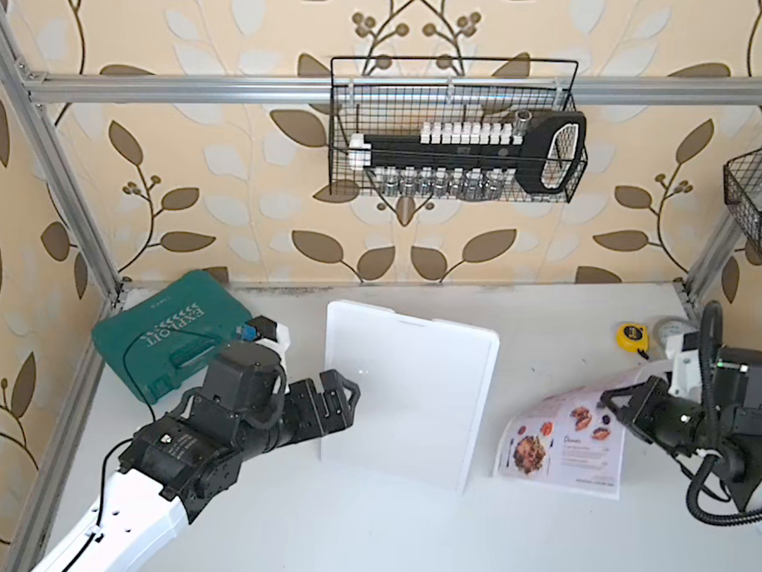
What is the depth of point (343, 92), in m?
0.922
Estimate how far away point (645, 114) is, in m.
0.982
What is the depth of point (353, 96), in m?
0.928
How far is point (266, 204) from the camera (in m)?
1.118
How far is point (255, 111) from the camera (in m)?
0.974
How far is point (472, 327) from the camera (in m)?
0.773
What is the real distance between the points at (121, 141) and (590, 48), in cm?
75.4
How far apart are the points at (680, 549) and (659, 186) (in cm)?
61.6
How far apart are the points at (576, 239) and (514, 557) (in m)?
0.621
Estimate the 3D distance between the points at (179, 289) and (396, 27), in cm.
61.0
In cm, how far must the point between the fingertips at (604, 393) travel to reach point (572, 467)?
10.8
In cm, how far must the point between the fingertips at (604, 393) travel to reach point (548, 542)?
22.7
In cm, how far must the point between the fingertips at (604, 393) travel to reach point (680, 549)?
26.7
